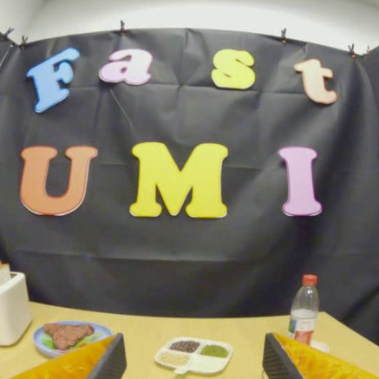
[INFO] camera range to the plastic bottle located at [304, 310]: 19.7 in
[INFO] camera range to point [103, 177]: 39.5 in
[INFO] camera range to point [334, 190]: 40.4 in
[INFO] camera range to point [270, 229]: 39.0 in
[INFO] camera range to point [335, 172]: 40.8 in
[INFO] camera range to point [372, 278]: 36.1 in
